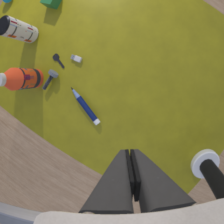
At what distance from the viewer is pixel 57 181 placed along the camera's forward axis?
129.1 cm

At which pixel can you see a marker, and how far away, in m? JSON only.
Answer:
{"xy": [85, 107], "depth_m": 0.405}

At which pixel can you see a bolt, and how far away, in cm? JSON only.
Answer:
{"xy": [52, 74], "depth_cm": 39.0}

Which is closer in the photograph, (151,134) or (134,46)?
(134,46)

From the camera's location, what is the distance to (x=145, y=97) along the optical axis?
1.281 ft

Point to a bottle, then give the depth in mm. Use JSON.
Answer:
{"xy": [19, 79], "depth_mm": 323}

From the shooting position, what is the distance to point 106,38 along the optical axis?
37.6cm

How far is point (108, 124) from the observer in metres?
0.420

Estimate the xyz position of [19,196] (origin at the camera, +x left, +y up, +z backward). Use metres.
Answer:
(1.092, -0.997, -1.462)

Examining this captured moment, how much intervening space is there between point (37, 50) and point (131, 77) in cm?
28.8

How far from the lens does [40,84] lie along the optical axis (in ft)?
1.396

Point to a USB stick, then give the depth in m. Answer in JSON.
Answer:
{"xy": [76, 58], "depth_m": 0.389}

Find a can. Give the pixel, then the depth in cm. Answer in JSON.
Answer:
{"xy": [16, 29], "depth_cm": 30.6}

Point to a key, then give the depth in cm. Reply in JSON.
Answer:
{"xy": [57, 60], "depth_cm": 40.5}

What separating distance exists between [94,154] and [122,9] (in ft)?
1.336

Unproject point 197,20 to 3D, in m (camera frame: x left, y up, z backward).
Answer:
(-0.227, 0.241, -0.325)

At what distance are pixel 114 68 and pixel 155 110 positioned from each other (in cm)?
14.7

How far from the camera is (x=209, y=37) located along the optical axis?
1.082 ft

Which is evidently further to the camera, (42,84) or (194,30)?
(42,84)

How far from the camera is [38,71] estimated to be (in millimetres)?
410

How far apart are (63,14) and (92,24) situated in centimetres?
10.0

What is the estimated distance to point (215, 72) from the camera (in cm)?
34.6
